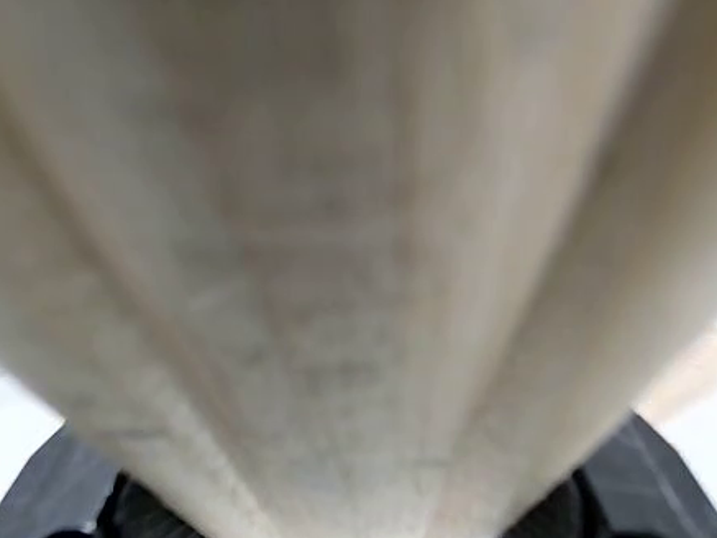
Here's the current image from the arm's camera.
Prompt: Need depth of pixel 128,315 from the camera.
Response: 0.048 meters

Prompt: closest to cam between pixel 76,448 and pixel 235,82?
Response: pixel 235,82

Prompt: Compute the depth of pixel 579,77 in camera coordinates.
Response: 0.037 meters

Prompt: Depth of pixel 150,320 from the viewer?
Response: 0.049 meters

